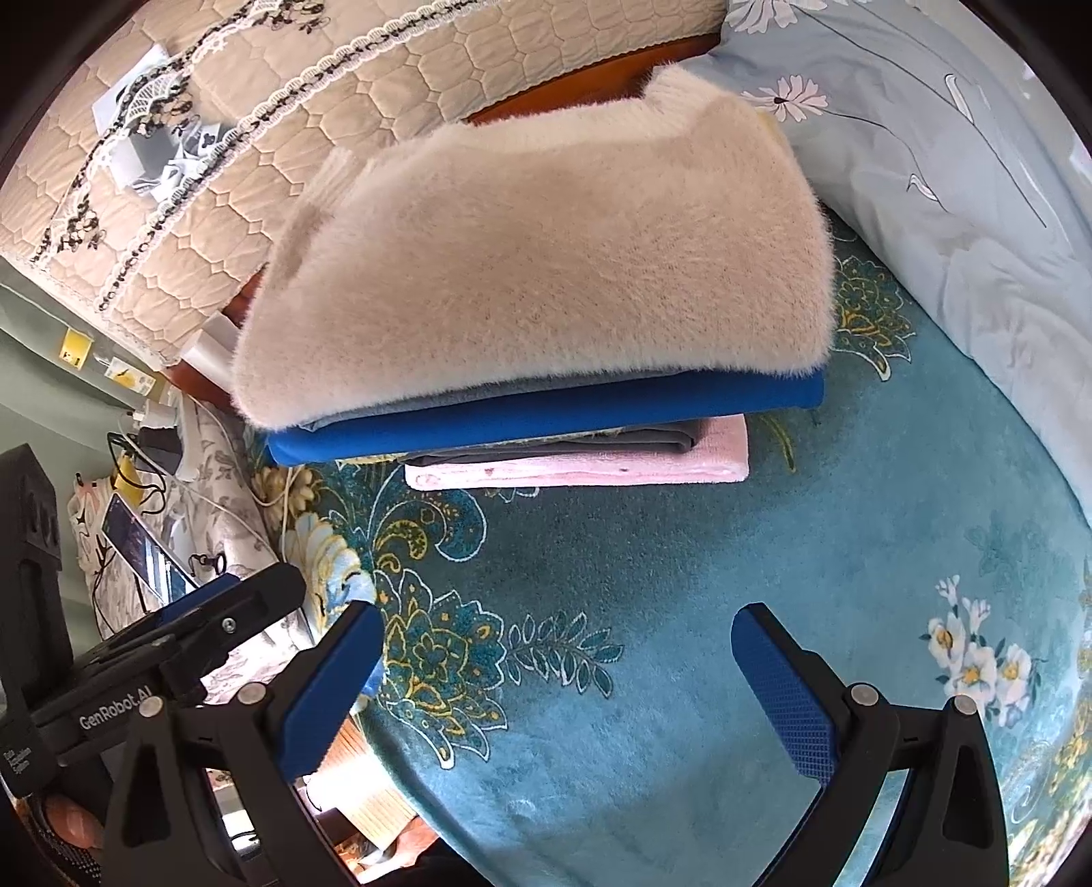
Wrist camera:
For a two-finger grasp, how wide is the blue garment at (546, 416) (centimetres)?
2.5 cm

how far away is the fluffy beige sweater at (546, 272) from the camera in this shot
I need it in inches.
5.6 in

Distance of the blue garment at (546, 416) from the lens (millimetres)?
226 mm

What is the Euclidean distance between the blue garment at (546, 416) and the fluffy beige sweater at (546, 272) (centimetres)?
9.4 cm

